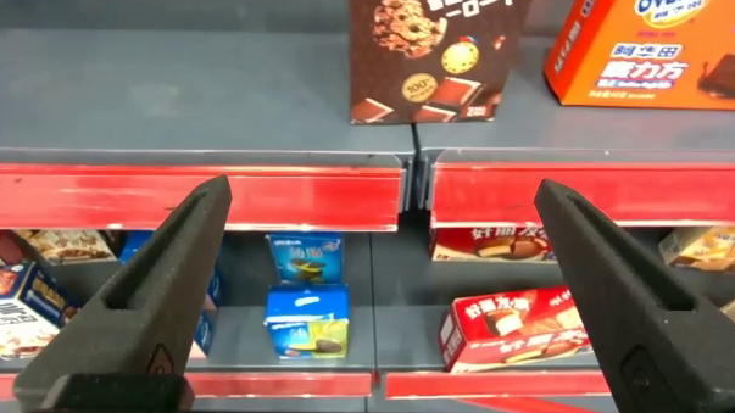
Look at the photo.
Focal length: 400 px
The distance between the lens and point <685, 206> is 23 centimeters.
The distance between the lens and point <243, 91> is 25 centimeters.
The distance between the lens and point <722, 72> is 22 centimeters.
